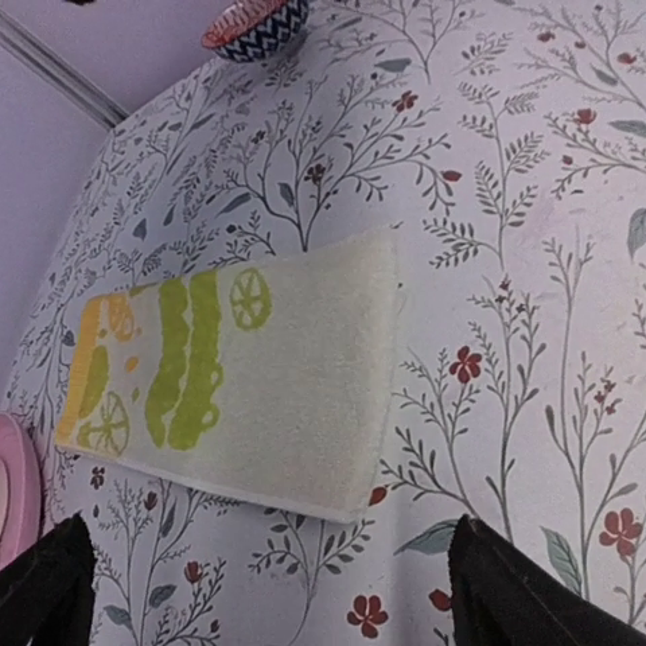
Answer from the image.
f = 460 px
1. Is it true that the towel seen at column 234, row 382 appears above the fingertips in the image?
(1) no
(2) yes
2
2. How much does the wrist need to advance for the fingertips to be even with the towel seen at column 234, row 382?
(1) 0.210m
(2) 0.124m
2
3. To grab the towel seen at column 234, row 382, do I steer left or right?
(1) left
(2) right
1
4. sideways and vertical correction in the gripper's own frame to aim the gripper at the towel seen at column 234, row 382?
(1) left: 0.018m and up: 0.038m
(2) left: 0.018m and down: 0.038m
2
